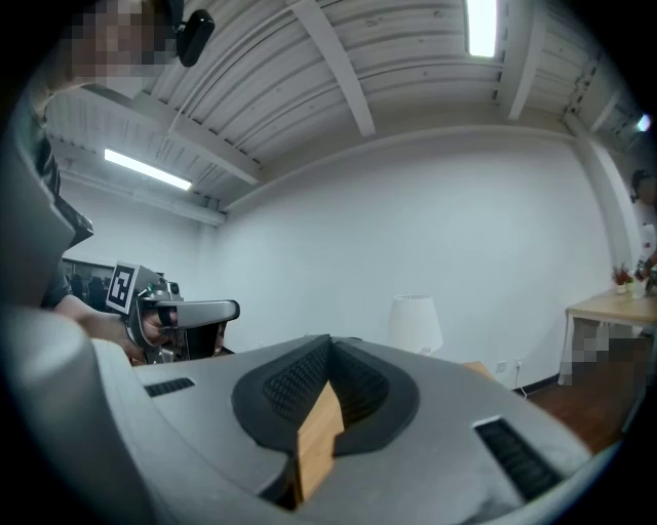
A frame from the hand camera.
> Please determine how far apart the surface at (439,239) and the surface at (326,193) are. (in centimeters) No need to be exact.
approx. 113 centimeters
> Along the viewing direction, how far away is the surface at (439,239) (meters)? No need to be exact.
approx. 1.03 meters
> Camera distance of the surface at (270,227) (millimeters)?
approx. 1873 millimeters
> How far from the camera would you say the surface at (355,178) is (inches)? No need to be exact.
approx. 55 inches
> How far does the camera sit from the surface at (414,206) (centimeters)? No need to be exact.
approx. 113 centimeters
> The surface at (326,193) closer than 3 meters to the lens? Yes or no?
yes
